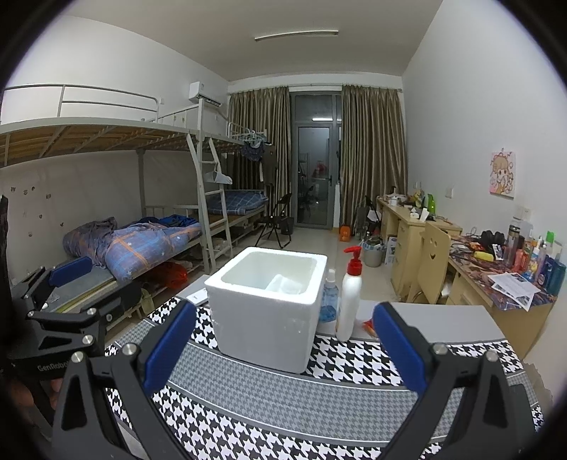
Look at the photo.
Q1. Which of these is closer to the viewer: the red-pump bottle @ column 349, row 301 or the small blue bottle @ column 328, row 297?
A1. The red-pump bottle

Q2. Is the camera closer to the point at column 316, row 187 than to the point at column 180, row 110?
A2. No

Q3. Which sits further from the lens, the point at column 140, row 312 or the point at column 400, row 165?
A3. The point at column 400, row 165

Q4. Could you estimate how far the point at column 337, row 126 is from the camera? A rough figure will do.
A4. Around 346 centimeters

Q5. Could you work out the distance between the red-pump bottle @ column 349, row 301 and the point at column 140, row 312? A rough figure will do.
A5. Around 174 centimeters

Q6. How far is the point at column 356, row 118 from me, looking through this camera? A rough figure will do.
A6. Around 318 centimeters

